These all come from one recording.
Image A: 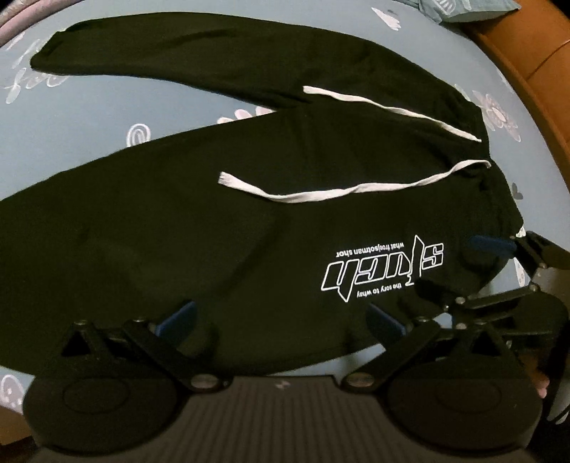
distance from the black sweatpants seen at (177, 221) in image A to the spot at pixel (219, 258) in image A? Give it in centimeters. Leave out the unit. 5.0
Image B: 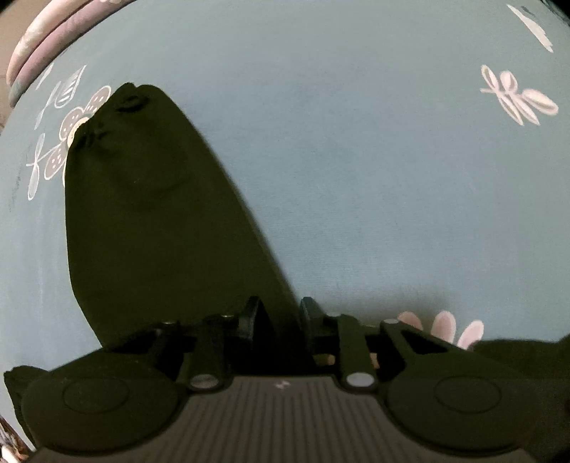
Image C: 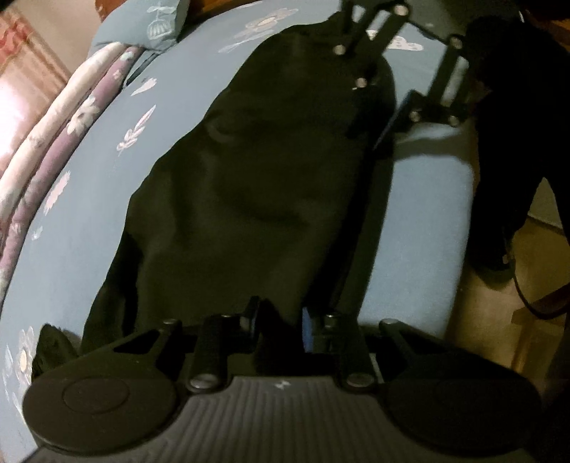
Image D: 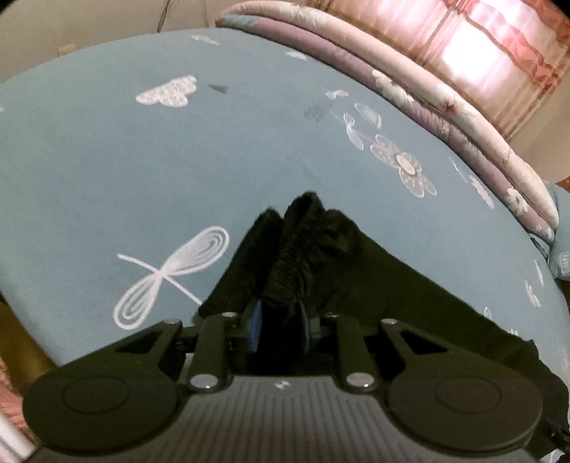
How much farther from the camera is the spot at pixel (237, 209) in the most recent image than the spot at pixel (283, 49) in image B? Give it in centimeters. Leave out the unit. 10.7
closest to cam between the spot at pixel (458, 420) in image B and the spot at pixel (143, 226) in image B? spot at pixel (458, 420) in image B
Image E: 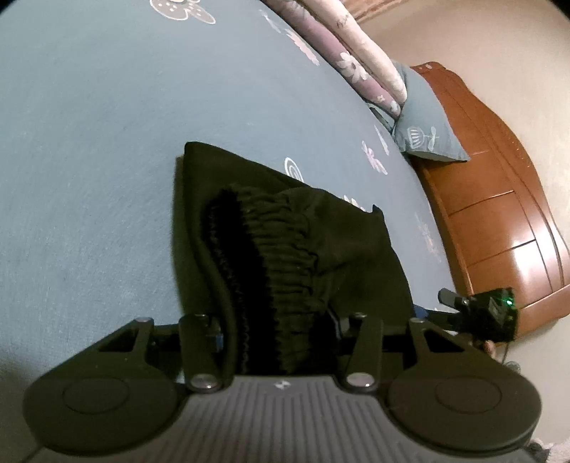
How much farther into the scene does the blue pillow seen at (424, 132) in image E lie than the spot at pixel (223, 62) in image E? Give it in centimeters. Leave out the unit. 78.4
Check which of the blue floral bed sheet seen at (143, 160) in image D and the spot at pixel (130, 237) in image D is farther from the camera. blue floral bed sheet seen at (143, 160) in image D
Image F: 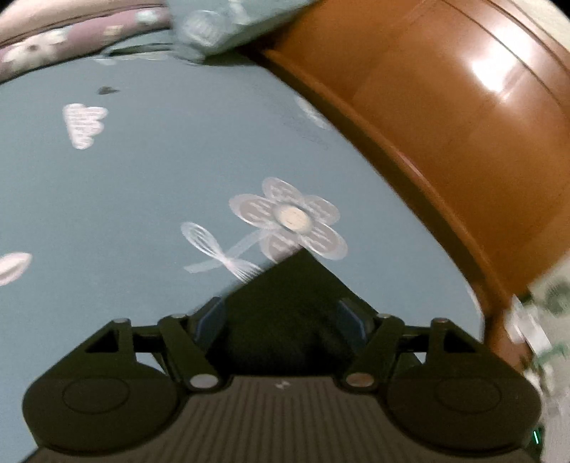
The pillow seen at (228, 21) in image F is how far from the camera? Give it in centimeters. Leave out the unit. 47.0
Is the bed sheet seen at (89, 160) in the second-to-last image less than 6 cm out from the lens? no
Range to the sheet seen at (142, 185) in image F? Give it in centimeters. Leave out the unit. 30.1
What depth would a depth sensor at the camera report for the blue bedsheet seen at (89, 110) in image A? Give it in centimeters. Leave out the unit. 24.5
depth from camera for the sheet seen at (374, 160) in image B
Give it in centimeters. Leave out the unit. 17.6
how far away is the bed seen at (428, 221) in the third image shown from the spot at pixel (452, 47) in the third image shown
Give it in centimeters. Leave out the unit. 12.2
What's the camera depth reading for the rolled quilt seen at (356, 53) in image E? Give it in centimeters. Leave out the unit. 82.2
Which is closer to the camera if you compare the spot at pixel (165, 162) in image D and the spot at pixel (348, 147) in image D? spot at pixel (165, 162) in image D
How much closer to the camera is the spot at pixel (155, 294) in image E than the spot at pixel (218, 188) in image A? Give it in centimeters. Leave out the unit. 11.8
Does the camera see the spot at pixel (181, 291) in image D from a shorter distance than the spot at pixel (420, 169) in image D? yes
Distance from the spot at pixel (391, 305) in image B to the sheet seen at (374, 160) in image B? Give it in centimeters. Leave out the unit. 10.1
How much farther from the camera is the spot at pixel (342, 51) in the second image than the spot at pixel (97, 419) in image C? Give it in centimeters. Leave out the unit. 16.8
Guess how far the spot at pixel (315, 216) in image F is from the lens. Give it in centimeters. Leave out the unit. 40.8
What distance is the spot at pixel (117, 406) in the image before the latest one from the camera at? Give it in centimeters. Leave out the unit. 4.6
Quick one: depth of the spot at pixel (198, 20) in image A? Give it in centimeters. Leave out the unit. 32.5
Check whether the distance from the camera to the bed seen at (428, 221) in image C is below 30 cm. yes
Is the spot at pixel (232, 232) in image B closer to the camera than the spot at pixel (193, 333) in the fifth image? no
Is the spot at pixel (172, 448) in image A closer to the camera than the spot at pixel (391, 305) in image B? yes
